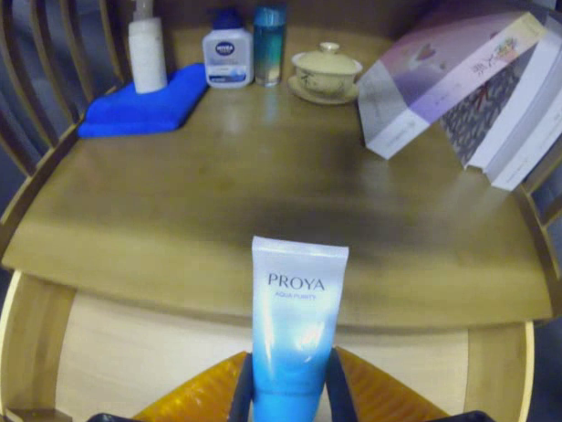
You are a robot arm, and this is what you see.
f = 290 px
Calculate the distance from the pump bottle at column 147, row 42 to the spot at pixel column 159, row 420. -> 16.3 inches
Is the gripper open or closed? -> The gripper is closed around a tube.
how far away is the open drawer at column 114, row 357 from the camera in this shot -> 9.3 inches
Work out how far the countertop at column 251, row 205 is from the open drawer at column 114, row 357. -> 9.3 inches
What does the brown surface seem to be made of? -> It seems to be made of wood.
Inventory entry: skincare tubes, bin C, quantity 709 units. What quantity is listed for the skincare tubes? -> 709 units
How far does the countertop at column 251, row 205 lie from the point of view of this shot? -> 9.3 inches
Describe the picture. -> A gripper with orange fingers holds a white and blue PROYA tube in front of a wooden surface with bottles, a blue cloth, a lidded bowl and some books or boxes on it.
